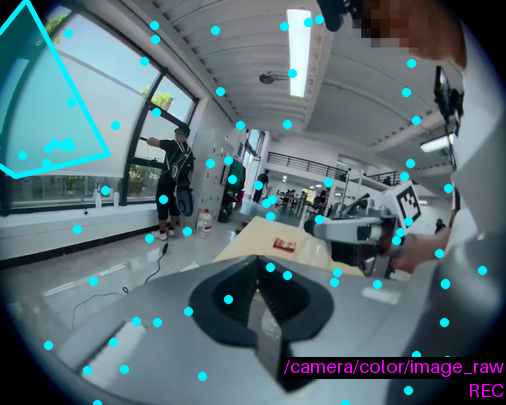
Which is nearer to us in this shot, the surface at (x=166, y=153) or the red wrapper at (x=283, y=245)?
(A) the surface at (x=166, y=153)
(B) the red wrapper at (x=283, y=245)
B
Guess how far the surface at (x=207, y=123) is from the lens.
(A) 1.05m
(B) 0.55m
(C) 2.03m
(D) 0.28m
C
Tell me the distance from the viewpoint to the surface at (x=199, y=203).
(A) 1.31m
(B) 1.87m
B
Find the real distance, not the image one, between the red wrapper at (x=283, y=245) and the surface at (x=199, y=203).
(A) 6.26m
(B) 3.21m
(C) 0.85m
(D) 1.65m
D
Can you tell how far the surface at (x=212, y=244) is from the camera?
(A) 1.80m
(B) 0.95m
A
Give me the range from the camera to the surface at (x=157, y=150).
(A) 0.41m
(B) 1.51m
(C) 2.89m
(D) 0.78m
B
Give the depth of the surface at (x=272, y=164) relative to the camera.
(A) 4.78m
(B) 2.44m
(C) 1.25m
A
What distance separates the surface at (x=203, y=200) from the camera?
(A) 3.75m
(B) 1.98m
B
